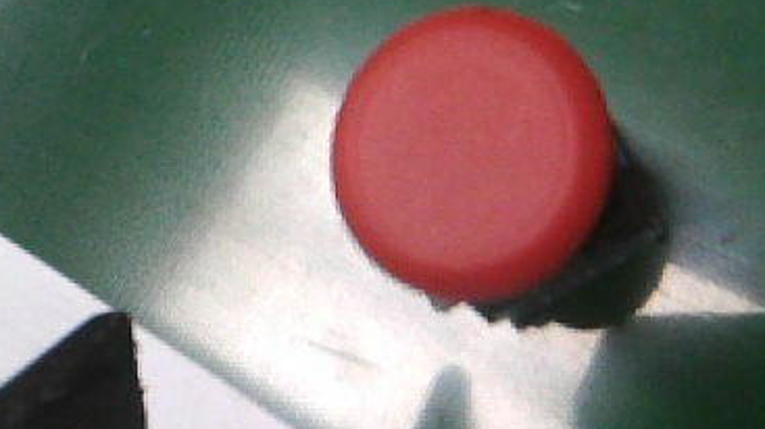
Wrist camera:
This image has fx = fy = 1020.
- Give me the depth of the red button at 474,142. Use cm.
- 12.4 cm
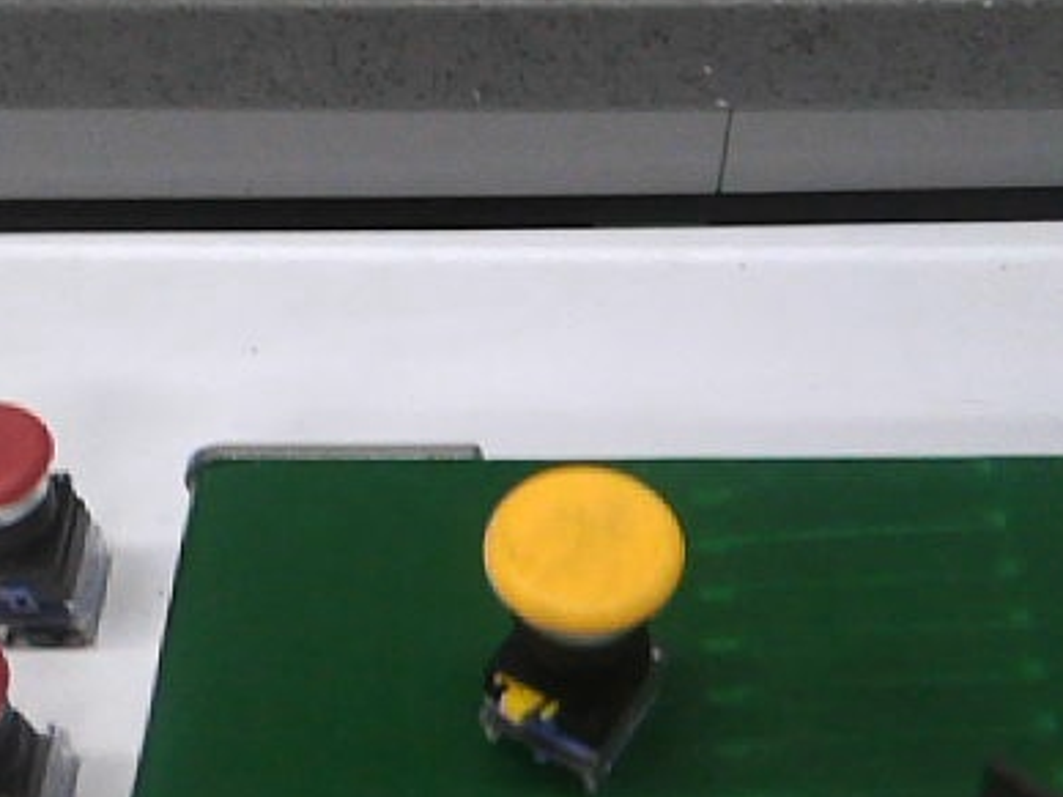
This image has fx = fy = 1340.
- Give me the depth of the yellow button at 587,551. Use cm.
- 26.0 cm
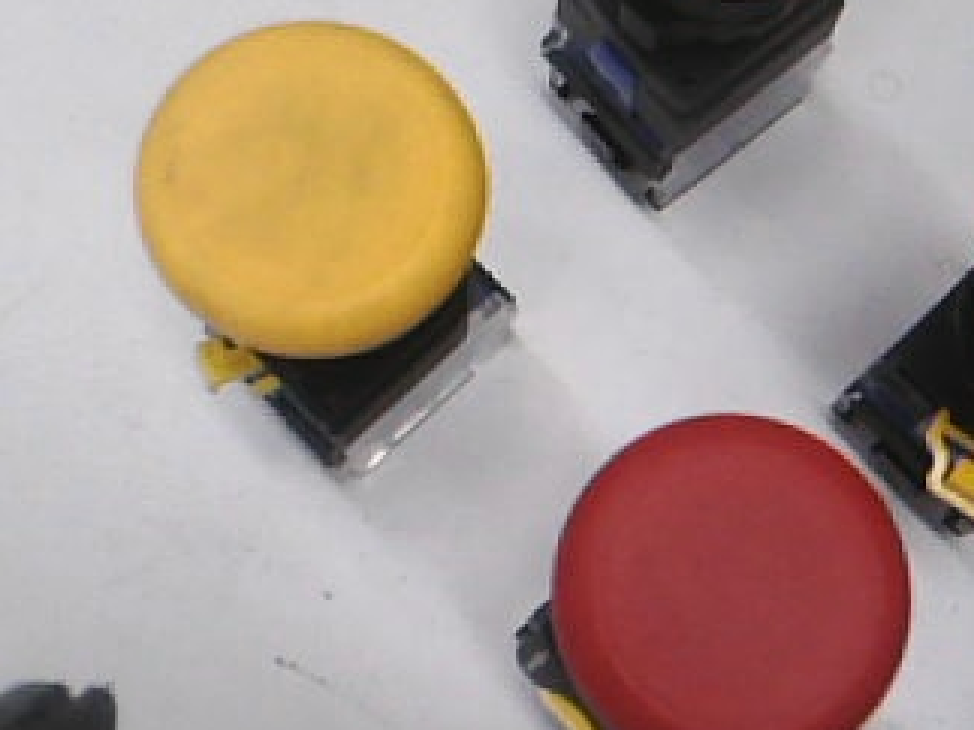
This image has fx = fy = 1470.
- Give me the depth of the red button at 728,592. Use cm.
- 15.4 cm
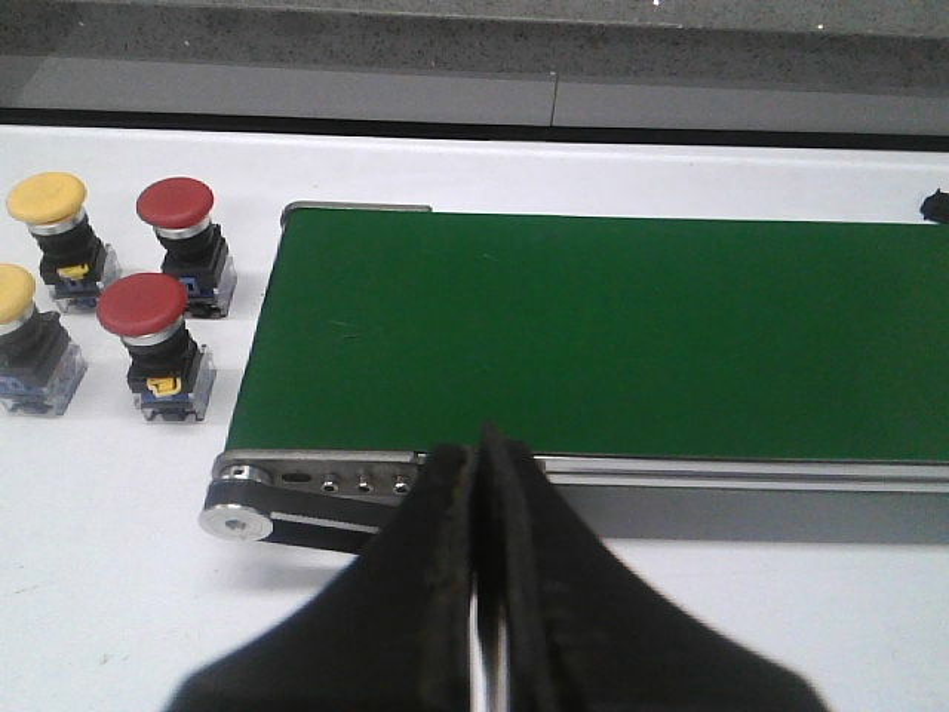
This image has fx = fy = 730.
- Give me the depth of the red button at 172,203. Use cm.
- 37.6 cm
